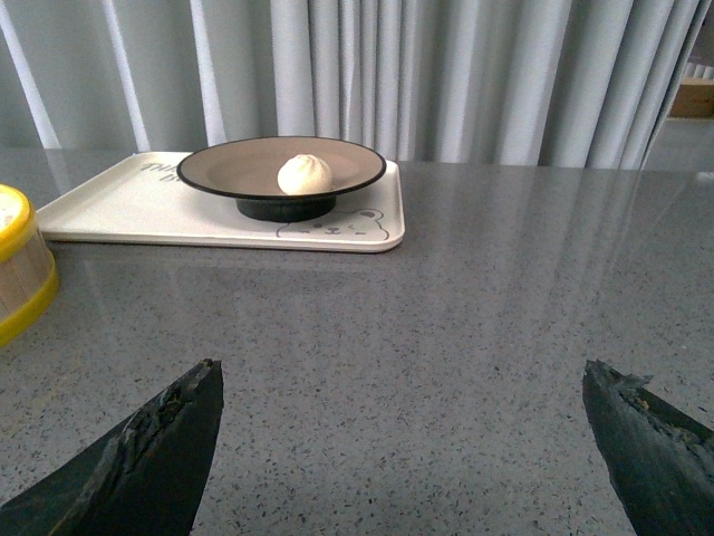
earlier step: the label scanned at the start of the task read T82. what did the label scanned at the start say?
it said T82
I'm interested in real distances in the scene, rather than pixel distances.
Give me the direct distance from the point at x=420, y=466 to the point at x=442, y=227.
11.8 inches
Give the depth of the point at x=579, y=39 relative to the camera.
24.1 inches
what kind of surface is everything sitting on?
a grey speckled tabletop
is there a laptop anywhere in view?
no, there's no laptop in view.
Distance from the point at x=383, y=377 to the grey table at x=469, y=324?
3.5 inches
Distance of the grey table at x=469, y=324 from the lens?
13.0 inches
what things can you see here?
a cream tray with a dark-rimmed bowl on it, a pale bun-like item in the bowl, a yellow-edged round object at the left, and pale curtains behind.
